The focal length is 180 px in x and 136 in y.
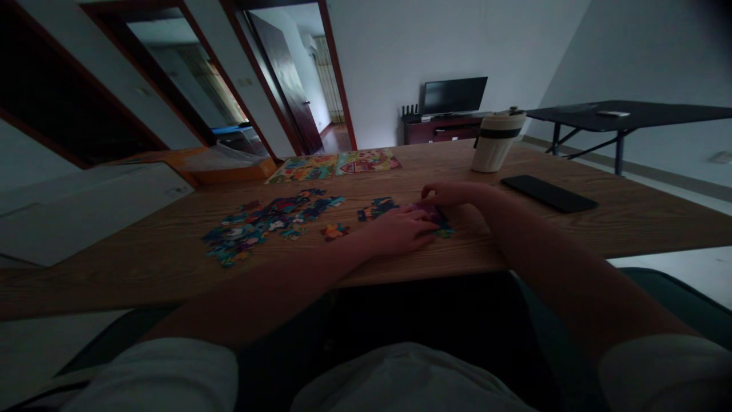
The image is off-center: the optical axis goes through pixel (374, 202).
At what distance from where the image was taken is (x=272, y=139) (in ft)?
8.199

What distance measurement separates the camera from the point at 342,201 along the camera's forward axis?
45.7cm

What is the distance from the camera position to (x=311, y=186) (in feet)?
1.792

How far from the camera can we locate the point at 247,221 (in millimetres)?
415

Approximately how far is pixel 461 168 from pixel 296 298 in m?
0.600

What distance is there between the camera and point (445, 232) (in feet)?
1.073

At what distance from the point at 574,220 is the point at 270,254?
54.4 cm

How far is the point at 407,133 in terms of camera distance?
2.501 meters

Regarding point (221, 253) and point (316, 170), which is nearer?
point (221, 253)

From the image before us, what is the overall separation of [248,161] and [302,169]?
0.168 meters

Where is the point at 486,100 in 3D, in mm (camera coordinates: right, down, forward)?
(1400, -1706, 2275)

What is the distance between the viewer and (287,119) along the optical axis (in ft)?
7.897

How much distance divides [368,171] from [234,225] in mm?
418

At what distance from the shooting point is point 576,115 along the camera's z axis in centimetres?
137.4

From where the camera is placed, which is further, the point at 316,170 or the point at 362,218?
the point at 316,170

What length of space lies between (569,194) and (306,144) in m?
3.247

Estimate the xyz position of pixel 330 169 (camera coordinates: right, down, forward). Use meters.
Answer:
(-0.164, -0.162, 0.664)

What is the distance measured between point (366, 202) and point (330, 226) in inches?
4.56

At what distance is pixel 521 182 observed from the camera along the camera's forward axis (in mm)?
453

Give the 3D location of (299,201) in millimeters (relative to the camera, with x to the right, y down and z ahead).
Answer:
(-197, -3, 470)
